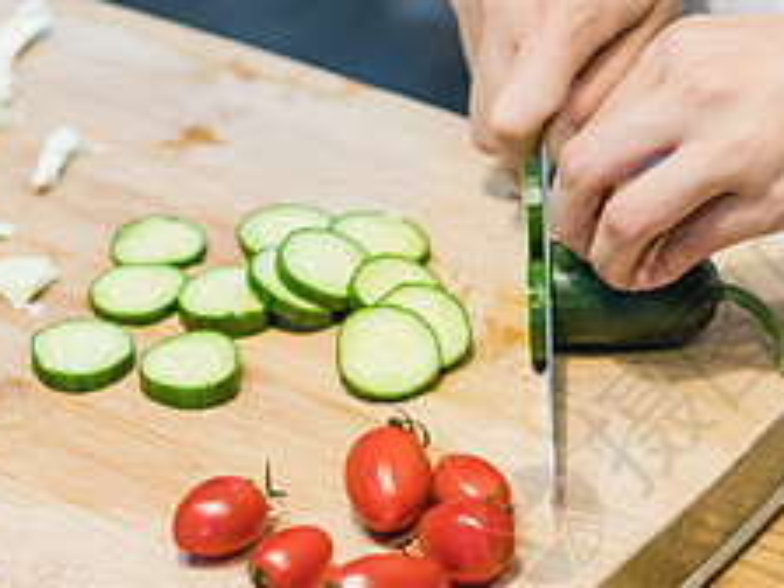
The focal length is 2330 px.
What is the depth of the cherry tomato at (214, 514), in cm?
67.5
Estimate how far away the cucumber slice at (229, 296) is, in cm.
78.7
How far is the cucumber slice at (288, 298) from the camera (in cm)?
78.3
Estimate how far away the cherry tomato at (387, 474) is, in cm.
68.9
